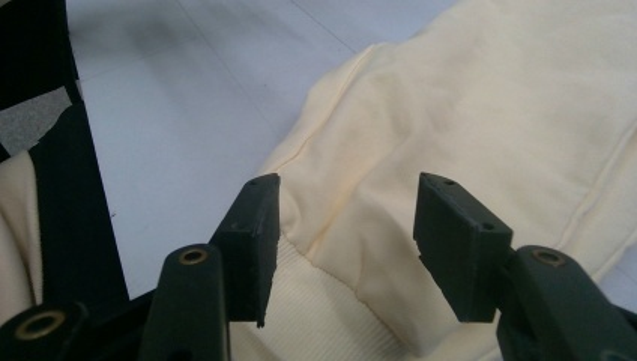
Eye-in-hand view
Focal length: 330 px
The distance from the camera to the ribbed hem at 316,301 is 5 in.
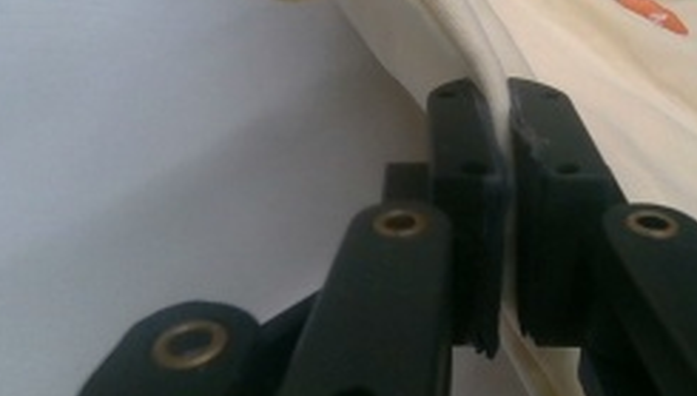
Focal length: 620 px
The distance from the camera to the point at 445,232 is 3 in.
